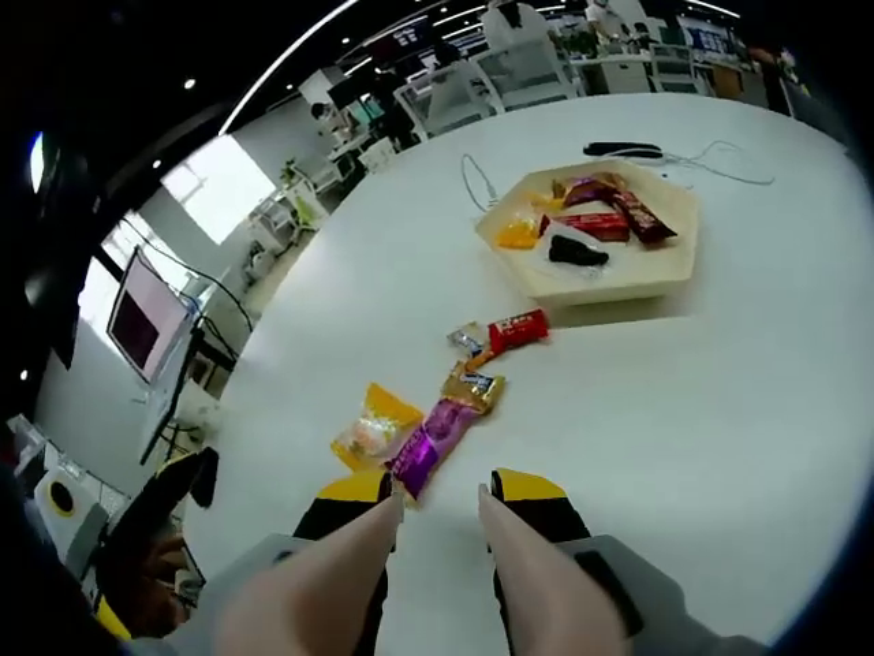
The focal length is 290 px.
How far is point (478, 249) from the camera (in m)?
0.29
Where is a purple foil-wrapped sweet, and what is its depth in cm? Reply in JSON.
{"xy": [432, 440], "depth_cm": 17.3}
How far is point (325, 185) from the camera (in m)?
2.94
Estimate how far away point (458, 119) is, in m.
1.46
